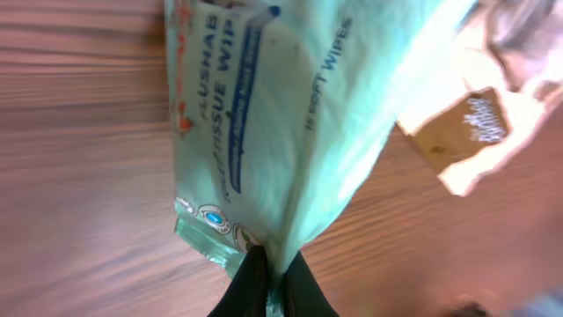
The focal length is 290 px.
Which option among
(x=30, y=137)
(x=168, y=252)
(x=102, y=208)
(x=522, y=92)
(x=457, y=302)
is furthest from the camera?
(x=457, y=302)

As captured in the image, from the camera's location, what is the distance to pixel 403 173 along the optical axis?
0.788 ft

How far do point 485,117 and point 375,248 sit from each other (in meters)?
0.142

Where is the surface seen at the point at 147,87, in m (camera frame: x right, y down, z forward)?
(-0.068, -0.036, 0.147)

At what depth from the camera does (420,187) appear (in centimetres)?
25.5

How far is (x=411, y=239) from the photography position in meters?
0.278

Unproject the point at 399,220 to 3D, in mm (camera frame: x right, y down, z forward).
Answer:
(111, 58, 261)

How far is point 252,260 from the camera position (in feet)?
0.264

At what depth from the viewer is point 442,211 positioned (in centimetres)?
28.0

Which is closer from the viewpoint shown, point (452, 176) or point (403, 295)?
point (452, 176)

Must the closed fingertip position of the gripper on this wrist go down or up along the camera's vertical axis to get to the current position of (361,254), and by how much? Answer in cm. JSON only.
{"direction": "down", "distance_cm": 5.3}

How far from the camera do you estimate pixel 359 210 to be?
237mm

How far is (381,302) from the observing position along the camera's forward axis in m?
0.297

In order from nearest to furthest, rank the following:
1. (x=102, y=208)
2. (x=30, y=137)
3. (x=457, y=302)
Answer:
1. (x=30, y=137)
2. (x=102, y=208)
3. (x=457, y=302)

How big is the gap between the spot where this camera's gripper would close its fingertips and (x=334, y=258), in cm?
16.7

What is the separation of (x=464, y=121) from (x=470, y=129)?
1.1cm

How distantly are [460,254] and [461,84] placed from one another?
0.216m

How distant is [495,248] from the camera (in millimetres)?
348

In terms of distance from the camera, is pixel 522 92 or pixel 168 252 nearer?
pixel 168 252

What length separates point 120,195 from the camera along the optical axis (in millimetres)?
161

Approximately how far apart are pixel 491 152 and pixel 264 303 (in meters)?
0.263

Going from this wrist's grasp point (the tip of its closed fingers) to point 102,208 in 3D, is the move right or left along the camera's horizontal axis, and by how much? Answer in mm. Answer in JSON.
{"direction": "left", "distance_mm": 99}

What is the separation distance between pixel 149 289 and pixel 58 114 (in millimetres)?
122

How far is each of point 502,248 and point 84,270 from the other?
0.441 m

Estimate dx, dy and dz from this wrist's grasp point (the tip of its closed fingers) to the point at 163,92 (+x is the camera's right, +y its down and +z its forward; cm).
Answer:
(-6.1, -6.9, 5.6)

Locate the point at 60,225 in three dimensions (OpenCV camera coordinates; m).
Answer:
(-0.119, 0.037, 0.154)

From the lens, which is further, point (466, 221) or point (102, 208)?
point (466, 221)
